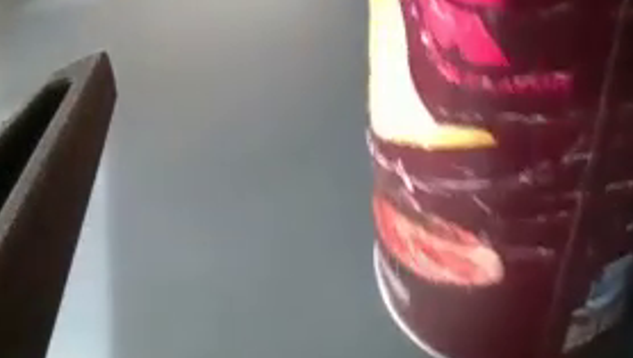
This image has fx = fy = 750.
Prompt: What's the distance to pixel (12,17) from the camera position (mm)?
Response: 305 mm

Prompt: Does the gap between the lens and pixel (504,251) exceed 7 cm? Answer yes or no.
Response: yes

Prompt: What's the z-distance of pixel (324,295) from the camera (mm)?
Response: 221 mm

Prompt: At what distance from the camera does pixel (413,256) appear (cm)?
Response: 15.1 cm

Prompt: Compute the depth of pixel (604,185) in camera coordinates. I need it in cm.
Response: 11.8 cm

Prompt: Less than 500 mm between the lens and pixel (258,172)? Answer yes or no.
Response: yes

